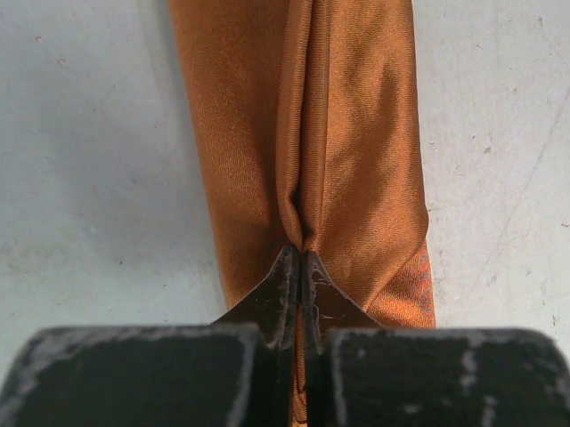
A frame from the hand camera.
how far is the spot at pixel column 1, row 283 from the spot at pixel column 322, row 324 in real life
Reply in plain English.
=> 11.2cm or so.
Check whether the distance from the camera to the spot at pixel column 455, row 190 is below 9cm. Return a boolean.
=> False
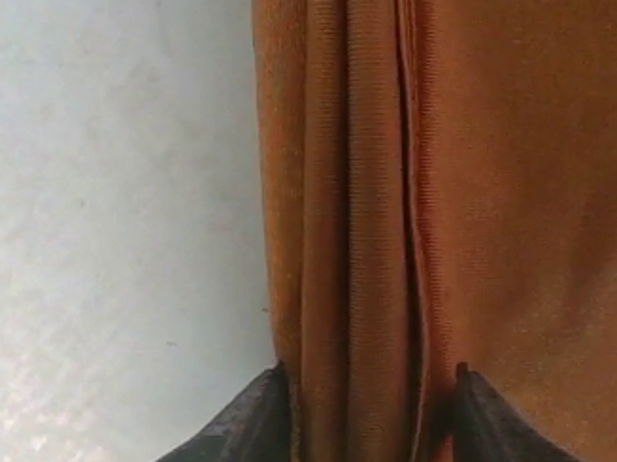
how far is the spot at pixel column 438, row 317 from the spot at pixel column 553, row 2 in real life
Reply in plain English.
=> 5.9cm or so.
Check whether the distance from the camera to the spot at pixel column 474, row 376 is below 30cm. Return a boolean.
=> True
